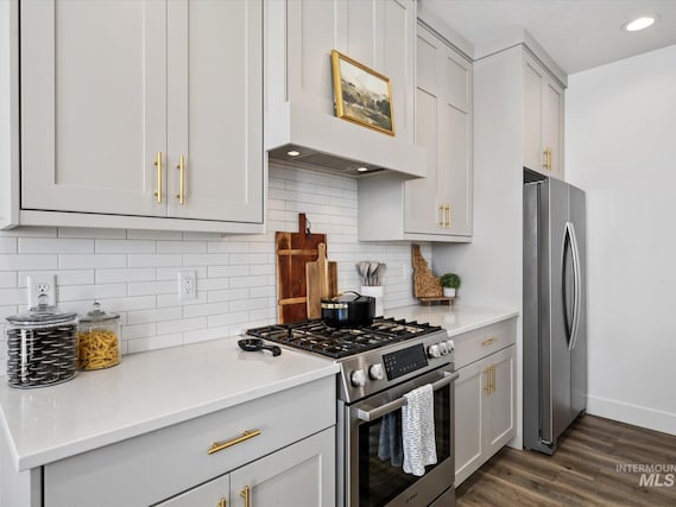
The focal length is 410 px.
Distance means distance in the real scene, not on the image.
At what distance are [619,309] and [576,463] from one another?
132 centimetres

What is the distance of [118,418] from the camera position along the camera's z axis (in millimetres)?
921

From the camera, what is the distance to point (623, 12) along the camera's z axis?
2.55 meters

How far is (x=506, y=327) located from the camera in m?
2.63

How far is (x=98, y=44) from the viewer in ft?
3.76

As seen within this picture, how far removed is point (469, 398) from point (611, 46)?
270cm

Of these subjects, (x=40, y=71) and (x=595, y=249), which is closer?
(x=40, y=71)

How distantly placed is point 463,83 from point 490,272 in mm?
1328

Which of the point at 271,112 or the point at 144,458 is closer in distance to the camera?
the point at 144,458

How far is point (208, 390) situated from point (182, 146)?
780 mm

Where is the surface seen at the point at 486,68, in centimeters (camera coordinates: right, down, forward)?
(104, -130, 290)

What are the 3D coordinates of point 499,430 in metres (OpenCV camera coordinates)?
(0.98, 1.08, 2.52)

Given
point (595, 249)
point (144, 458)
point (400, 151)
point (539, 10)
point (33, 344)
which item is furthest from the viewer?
point (595, 249)

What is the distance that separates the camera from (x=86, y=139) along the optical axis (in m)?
1.13

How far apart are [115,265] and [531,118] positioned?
9.05ft

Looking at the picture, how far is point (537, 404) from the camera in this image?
2665mm

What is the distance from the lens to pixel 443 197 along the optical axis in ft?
8.79

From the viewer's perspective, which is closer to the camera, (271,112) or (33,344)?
(33,344)

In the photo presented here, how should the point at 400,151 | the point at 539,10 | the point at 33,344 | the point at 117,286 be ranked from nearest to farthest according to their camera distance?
the point at 33,344
the point at 117,286
the point at 400,151
the point at 539,10

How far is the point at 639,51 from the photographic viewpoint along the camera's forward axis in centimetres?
311

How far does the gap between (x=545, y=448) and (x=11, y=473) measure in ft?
9.12

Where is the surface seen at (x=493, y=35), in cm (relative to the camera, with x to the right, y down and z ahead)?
(104, -146, 277)

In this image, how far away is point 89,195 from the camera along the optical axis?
113 centimetres
